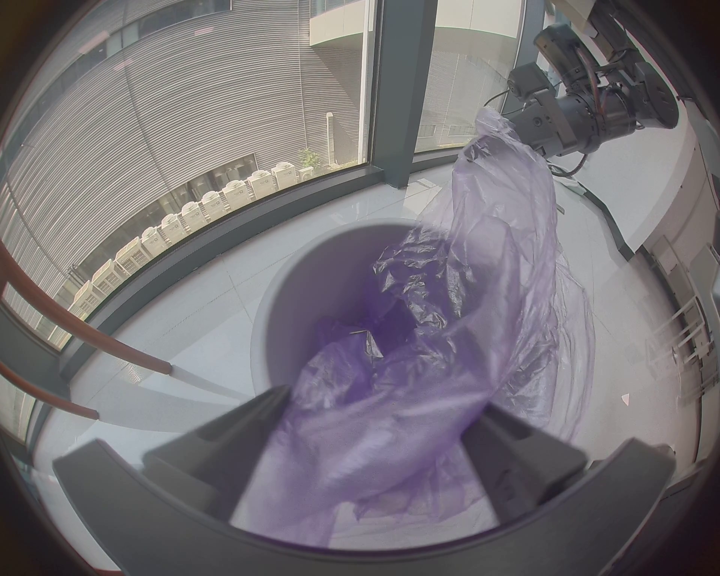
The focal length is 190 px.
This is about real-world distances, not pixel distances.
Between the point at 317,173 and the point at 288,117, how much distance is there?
217 millimetres

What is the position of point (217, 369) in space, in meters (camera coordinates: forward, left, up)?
(0.300, 0.269, -0.154)

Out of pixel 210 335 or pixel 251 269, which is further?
pixel 251 269

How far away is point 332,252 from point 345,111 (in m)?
0.656

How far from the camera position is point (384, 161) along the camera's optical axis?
0.634 meters

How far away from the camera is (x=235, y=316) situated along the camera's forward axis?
1.195ft

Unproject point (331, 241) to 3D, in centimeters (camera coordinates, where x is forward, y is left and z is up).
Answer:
(17.3, 2.6, 4.2)

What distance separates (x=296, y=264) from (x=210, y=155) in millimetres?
517

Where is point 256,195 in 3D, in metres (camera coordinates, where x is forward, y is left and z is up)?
(0.526, 0.322, 0.287)

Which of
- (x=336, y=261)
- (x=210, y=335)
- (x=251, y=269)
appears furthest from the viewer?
(x=251, y=269)

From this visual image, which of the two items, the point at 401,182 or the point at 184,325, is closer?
the point at 184,325

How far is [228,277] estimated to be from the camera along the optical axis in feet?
1.374

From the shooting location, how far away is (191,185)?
38.0 centimetres

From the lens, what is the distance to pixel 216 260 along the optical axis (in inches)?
17.62

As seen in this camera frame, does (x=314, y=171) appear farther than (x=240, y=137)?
Yes

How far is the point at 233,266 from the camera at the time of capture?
1.438 feet

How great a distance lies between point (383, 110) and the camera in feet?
1.641

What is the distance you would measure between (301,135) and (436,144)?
82.9 centimetres

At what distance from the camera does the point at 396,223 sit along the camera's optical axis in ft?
0.620

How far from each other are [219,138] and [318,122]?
0.306 m

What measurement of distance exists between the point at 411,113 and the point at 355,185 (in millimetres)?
300

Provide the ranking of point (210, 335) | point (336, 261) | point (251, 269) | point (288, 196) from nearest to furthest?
1. point (336, 261)
2. point (210, 335)
3. point (251, 269)
4. point (288, 196)

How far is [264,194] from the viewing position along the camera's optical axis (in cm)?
53.7
